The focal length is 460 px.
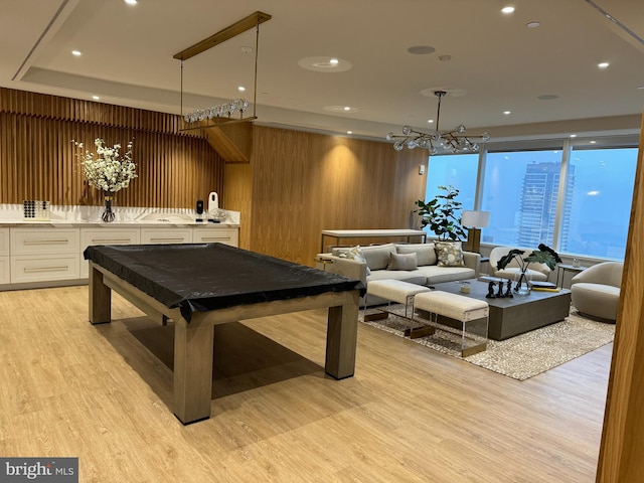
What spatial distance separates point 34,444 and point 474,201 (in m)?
8.51

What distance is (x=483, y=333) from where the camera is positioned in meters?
4.97

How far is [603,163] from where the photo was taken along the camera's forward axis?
7.61m

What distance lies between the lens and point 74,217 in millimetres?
6605

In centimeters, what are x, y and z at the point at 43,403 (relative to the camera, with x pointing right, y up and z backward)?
(-181, -105, -300)

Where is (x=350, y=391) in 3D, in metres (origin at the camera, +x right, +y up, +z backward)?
(0.21, -1.11, -3.39)

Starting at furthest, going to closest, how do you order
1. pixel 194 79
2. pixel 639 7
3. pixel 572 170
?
pixel 572 170, pixel 194 79, pixel 639 7

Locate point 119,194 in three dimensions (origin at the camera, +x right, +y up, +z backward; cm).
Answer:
(-305, 70, -690)

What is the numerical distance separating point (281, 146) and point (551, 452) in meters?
5.80

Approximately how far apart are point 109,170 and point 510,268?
20.2 ft

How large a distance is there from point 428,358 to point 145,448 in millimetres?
2520

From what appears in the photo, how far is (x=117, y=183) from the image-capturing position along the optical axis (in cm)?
660

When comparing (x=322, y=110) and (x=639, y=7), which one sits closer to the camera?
(x=639, y=7)

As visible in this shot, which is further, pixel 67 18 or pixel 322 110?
pixel 322 110

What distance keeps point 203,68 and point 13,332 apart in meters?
3.14

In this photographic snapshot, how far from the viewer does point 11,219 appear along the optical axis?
6121 millimetres

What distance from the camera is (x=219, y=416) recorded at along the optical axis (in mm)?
2955

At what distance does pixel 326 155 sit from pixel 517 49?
4.55 m

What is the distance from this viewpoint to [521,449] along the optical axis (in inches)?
108

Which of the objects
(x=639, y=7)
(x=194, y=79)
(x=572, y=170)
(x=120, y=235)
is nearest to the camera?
(x=639, y=7)

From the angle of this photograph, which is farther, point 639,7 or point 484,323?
point 484,323

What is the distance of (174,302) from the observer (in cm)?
273

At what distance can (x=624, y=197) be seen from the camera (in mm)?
7352
